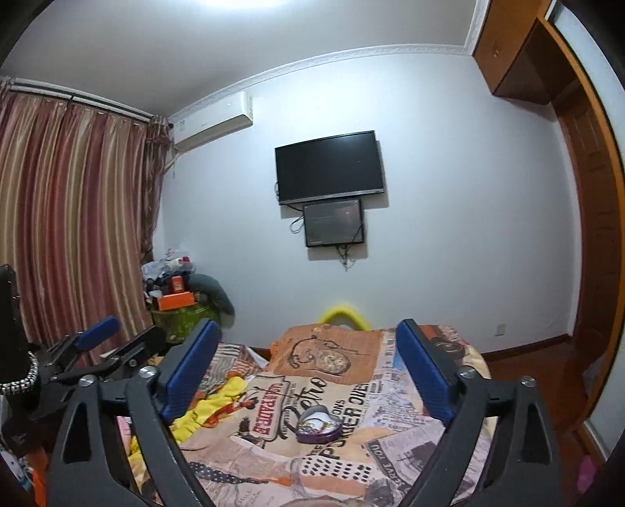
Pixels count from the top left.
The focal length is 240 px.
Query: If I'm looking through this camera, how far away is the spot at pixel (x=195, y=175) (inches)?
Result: 77.7 in
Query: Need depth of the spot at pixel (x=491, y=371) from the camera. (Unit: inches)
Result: 46.9 in
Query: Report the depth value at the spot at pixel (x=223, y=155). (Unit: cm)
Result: 186.5 cm
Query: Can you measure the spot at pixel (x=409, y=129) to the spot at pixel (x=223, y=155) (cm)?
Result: 150.5 cm
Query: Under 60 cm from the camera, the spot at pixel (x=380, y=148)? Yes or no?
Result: no
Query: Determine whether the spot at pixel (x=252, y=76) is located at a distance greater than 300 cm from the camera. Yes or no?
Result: no
